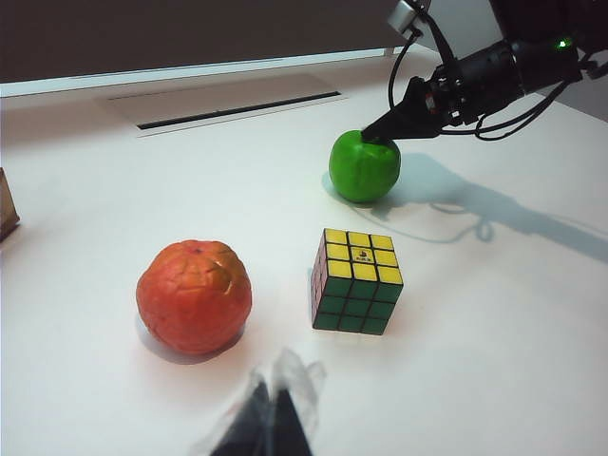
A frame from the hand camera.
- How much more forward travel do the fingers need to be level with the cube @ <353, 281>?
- 7.4 in in the pointing direction.
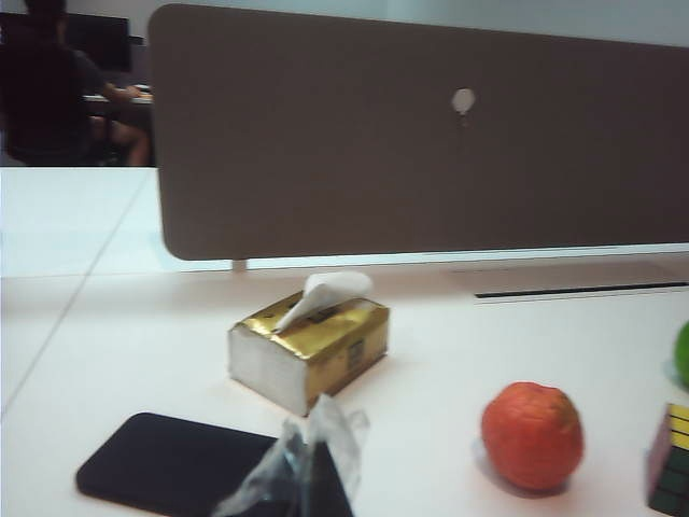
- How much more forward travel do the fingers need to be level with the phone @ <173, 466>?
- 6.9 in in the pointing direction.
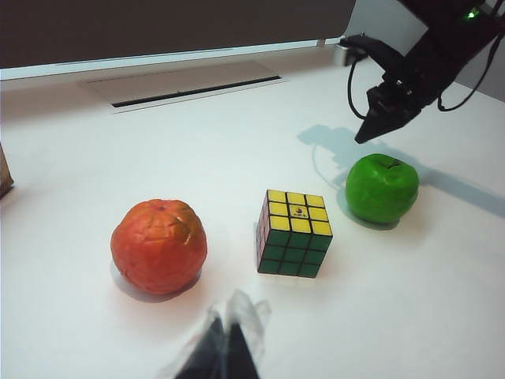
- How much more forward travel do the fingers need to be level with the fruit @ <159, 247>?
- 5.6 in in the pointing direction.
